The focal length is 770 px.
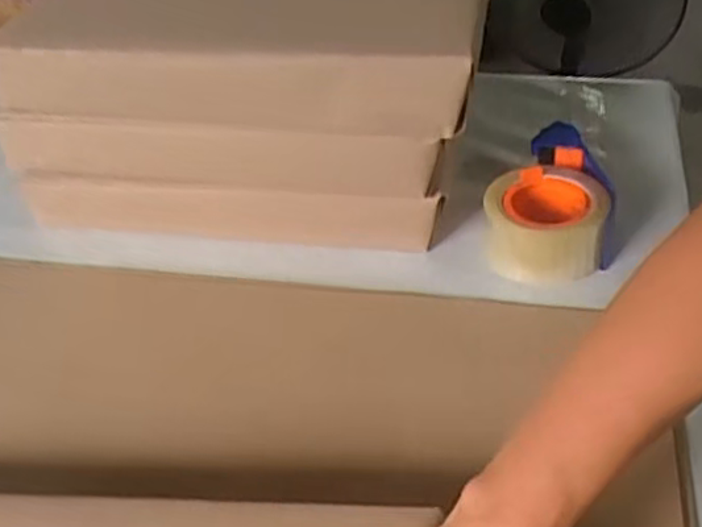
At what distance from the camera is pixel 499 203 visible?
635 mm

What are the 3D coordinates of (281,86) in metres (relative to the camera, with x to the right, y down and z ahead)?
(-0.050, -0.130, 0.573)

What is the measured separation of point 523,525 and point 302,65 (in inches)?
14.00

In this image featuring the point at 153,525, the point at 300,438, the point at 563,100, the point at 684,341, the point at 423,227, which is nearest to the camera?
the point at 684,341

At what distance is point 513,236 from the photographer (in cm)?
61.4

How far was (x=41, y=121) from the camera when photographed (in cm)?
64.6

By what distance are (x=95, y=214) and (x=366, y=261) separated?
0.249 metres

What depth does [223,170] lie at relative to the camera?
25.67 inches

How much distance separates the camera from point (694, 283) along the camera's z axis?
0.338 m

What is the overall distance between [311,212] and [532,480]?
1.211ft

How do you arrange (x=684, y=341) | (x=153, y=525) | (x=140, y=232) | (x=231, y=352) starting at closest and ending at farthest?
(x=684, y=341) < (x=153, y=525) < (x=231, y=352) < (x=140, y=232)

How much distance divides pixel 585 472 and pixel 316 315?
311 millimetres

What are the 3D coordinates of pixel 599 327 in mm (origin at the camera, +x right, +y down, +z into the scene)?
(117, 30, 357)

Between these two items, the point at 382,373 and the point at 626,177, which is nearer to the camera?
the point at 382,373

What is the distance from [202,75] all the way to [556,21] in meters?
0.992

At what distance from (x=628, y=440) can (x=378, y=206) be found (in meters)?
0.349

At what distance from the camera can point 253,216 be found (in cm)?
68.2

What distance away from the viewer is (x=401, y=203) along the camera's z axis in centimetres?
64.0

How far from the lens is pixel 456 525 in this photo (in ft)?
1.163

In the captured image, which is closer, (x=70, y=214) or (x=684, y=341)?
(x=684, y=341)

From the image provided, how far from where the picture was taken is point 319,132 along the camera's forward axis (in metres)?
0.600

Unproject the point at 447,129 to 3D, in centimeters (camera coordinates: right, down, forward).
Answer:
(7.2, -9.8, 56.9)

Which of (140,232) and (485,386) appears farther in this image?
(140,232)
